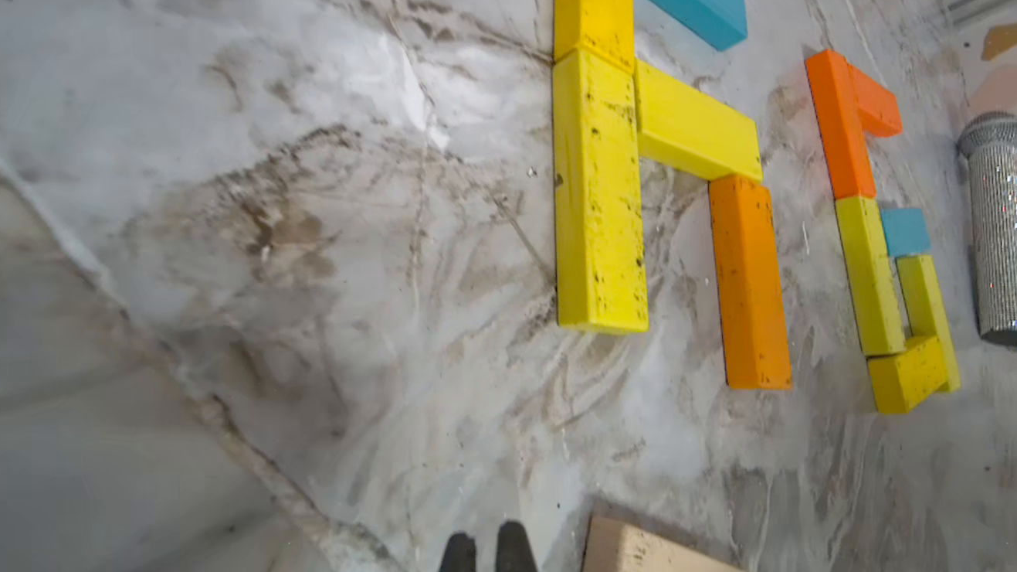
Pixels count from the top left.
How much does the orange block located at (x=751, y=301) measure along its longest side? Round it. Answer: ~9 cm
